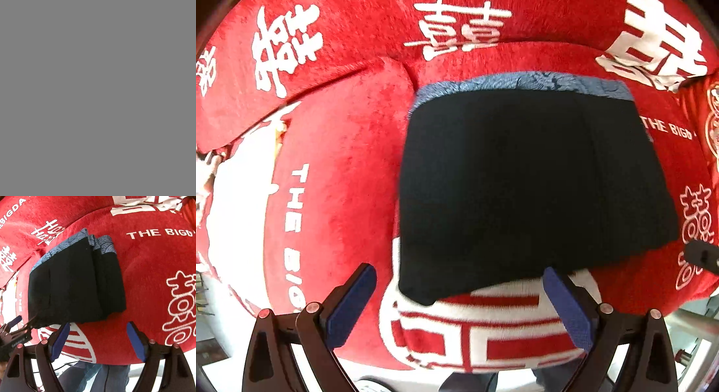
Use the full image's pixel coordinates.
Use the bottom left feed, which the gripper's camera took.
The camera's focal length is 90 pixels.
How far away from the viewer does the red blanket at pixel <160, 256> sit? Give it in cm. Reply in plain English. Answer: The camera is separated from the red blanket at pixel <160, 256> by 16.4 cm.
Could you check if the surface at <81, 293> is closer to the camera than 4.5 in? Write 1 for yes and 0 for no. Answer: 0
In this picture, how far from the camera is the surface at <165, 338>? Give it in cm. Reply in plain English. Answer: Relative to the camera, the surface at <165, 338> sits at a depth of 15.0 cm.
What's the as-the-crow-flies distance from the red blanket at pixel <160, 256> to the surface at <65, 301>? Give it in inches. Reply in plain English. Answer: The red blanket at pixel <160, 256> and the surface at <65, 301> are 9.1 in apart.
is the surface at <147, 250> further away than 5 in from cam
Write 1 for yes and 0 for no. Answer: 1
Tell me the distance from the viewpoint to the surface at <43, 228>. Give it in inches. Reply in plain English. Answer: The distance from the camera to the surface at <43, 228> is 9.9 in.
